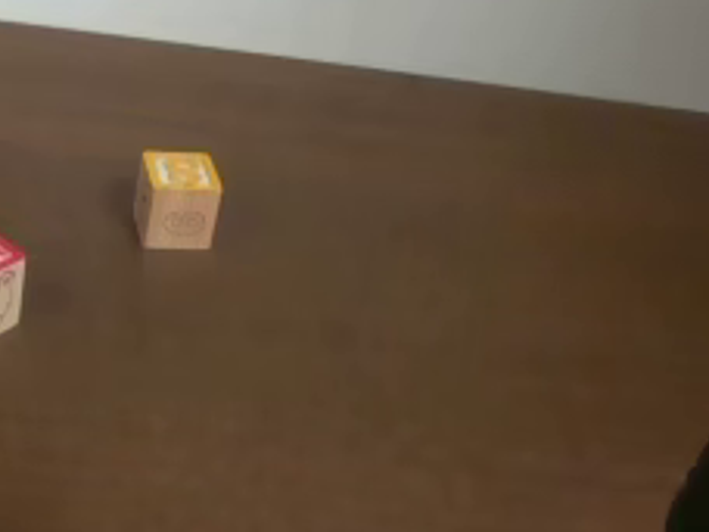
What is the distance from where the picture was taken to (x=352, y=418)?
0.38 meters

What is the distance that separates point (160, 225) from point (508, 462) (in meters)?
0.16

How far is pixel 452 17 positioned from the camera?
63.5cm

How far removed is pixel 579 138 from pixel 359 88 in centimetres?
12.9

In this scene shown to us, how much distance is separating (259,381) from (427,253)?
0.13 m

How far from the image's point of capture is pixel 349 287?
44.3 cm

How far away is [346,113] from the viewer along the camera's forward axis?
58.3 cm

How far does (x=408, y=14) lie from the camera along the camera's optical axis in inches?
24.74

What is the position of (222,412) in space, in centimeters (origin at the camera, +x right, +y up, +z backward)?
(-4.7, -5.1, -36.0)

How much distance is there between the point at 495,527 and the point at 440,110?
316 millimetres

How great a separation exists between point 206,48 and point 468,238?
0.703ft

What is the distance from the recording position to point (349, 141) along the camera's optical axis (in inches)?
21.82

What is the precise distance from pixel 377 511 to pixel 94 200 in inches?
7.51

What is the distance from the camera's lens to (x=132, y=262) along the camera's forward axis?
1.363ft

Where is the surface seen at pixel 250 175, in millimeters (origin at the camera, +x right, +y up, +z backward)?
(-51, 44, -499)

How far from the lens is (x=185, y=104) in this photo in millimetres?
546

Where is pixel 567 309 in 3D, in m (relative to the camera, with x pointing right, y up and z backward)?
(0.088, -0.017, -0.474)

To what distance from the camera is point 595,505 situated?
1.235ft
